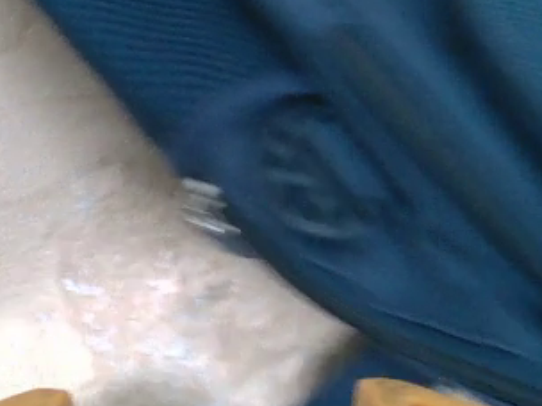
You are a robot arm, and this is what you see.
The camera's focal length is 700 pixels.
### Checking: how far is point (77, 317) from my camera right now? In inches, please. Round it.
7 in

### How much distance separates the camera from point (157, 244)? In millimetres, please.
198 mm

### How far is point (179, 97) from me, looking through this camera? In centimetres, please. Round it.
17 cm

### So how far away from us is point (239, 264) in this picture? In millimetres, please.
204 mm

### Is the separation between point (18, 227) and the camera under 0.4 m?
yes

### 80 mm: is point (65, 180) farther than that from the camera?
yes

